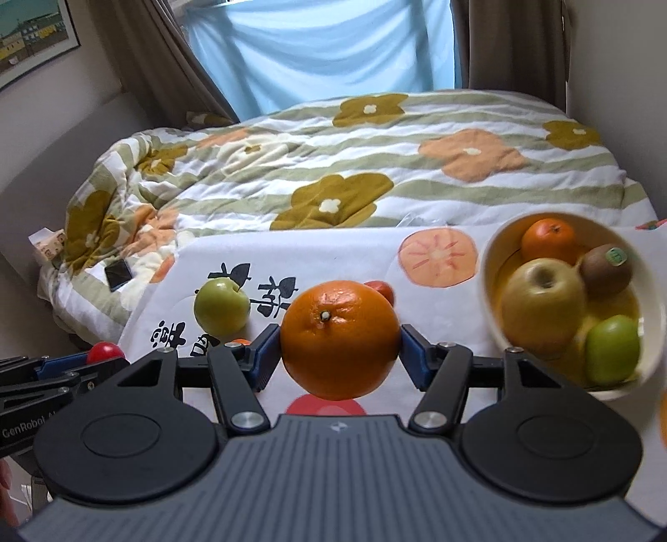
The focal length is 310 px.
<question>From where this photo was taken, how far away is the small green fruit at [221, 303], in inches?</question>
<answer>10.5in</answer>
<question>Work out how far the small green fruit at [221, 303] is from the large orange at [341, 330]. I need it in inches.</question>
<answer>7.3in</answer>
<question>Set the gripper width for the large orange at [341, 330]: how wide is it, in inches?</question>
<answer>1.9in</answer>
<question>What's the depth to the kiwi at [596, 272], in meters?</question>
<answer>0.204m</answer>
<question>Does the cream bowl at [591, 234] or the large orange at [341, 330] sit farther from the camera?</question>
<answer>The cream bowl</answer>
